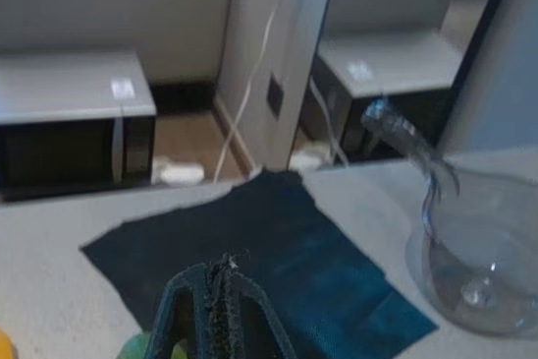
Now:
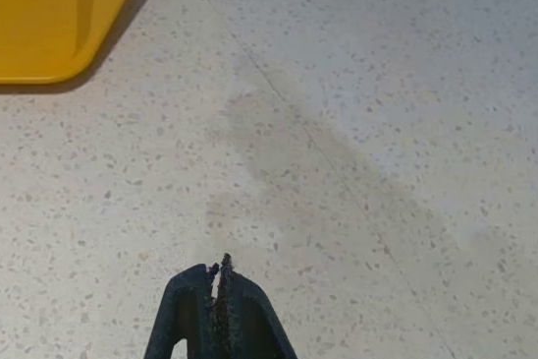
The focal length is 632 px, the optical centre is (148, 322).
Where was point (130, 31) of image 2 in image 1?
out of view
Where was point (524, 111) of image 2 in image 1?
out of view
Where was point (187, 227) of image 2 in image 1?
out of view
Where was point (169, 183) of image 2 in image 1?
out of view
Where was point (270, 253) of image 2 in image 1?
out of view
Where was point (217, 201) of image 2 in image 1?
out of view
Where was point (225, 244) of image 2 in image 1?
out of view
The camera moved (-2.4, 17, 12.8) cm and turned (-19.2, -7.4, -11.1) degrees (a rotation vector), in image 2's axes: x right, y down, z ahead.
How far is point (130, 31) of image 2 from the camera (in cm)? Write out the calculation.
Same point in image 1: out of view, so can't triangulate
Depth: about 35.2 cm
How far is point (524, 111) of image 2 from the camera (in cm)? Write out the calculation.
Same point in image 1: out of view, so can't triangulate
Depth: about 34.2 cm
